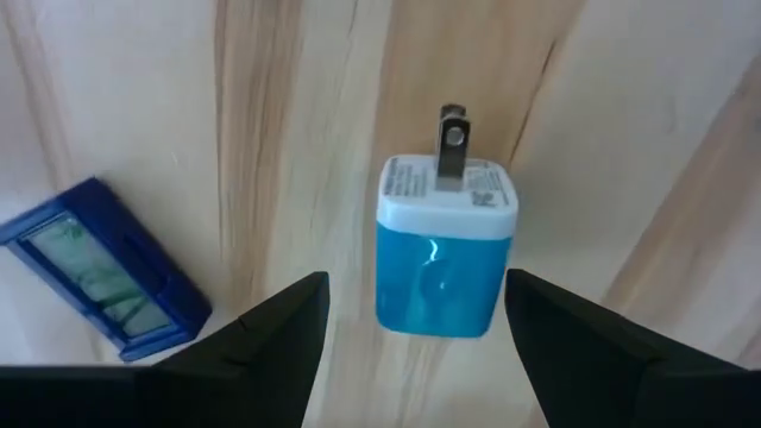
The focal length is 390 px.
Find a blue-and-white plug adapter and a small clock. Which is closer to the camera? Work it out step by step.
Blue-and-white plug adapter: at (447, 200), depth ≈ 8.6 cm
Small clock: at (80, 239), depth ≈ 11.9 cm
Compare the depths: 8.6 < 11.9
Answer: blue-and-white plug adapter
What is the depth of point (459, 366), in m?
0.15
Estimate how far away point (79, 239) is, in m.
0.12
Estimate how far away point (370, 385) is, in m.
0.16
